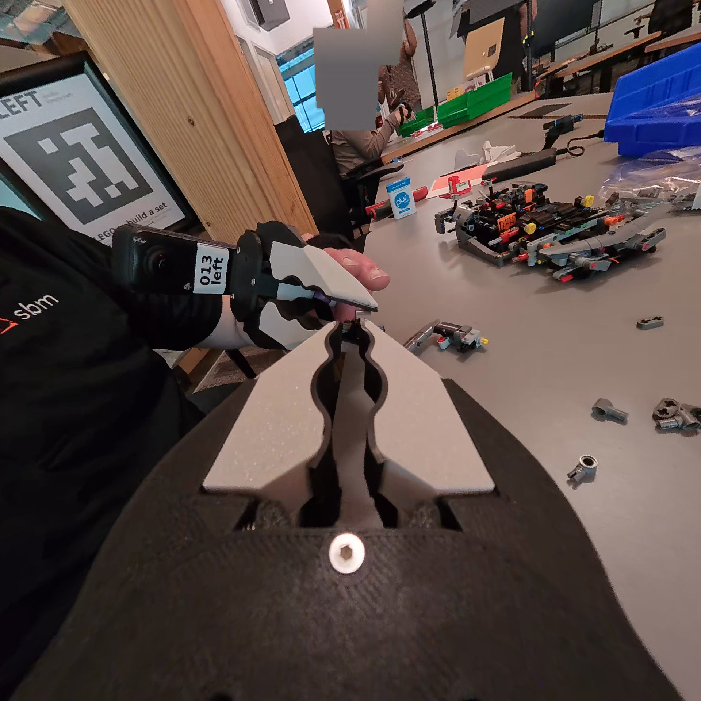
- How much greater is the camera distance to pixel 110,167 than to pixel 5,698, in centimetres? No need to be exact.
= 41
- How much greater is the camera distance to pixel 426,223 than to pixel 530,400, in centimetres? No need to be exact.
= 37
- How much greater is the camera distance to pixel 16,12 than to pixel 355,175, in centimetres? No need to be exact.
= 71
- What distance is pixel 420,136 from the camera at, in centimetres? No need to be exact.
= 173
